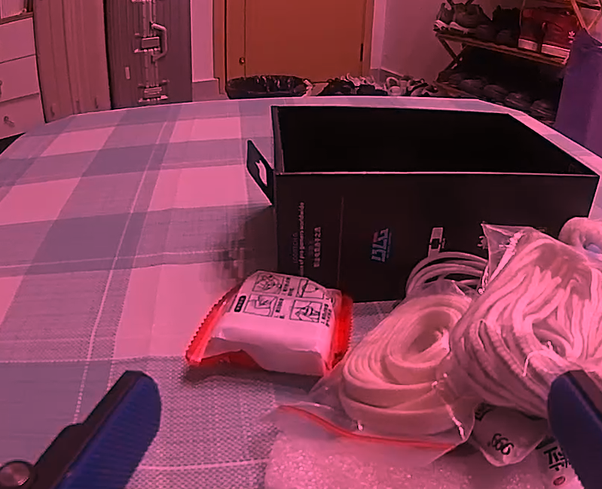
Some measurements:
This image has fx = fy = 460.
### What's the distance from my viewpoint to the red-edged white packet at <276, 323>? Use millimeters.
Approx. 195mm

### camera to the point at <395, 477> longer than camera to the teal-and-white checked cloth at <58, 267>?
No

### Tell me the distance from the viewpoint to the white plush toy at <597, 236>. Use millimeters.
Approx. 213mm

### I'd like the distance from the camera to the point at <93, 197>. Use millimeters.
Approx. 353mm

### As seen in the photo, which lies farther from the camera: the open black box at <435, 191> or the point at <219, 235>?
The point at <219, 235>

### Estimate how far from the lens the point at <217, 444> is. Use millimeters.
Approx. 168mm

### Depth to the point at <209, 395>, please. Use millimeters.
Approx. 190mm

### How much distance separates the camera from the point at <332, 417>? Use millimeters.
Approx. 158mm

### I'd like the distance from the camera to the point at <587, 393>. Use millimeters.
Approx. 88mm

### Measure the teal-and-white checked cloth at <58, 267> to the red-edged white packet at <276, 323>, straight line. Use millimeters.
Approx. 165mm

